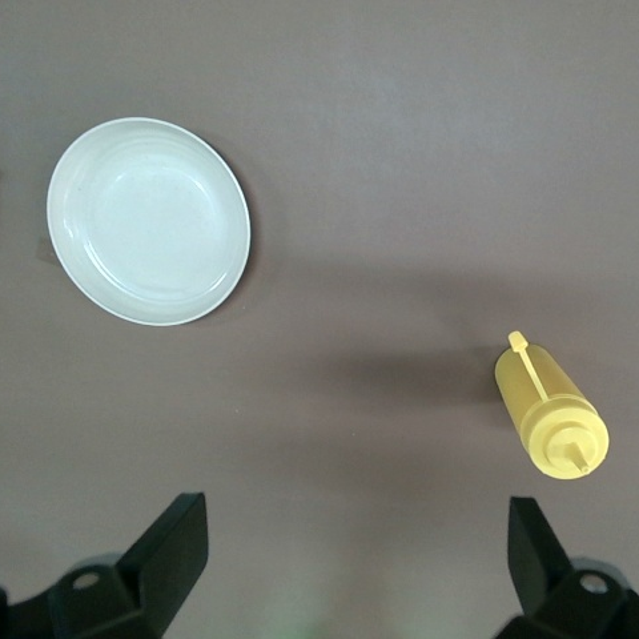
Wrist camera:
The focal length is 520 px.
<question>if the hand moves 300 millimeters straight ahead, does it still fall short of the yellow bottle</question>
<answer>no</answer>
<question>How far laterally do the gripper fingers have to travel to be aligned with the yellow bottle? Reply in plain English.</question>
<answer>Estimate: 138 millimeters to the right.</answer>
